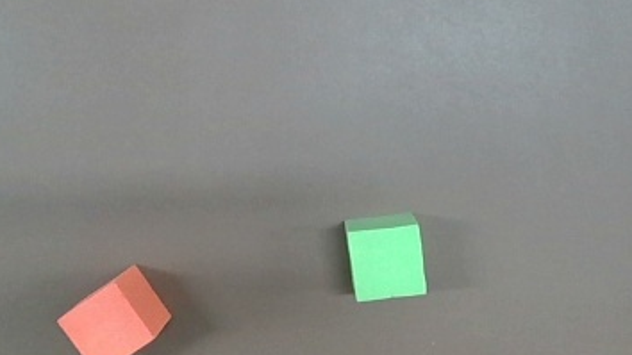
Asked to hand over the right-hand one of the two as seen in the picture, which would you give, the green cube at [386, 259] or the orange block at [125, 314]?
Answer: The green cube.
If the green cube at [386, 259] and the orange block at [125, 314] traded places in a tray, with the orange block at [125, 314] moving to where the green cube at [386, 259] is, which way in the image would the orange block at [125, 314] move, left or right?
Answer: Right.
